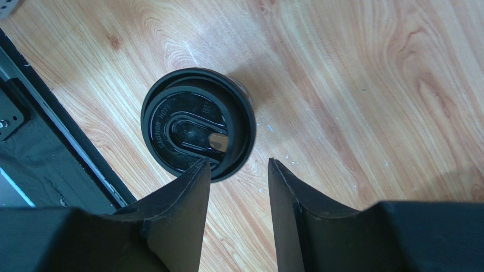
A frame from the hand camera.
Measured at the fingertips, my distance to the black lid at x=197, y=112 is 4 cm.
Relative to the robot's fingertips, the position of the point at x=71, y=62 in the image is higher.
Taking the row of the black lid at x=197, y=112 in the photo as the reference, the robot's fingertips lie below it.
